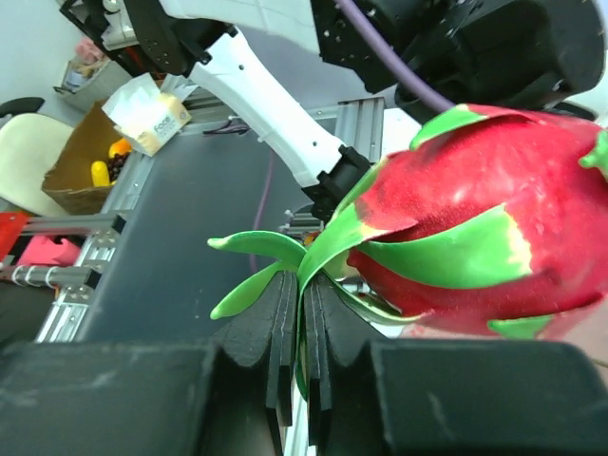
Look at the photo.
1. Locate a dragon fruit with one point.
<494, 228>
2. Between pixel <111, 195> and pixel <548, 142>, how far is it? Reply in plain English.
Around 87.2 cm.
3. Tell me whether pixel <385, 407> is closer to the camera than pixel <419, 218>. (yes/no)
yes
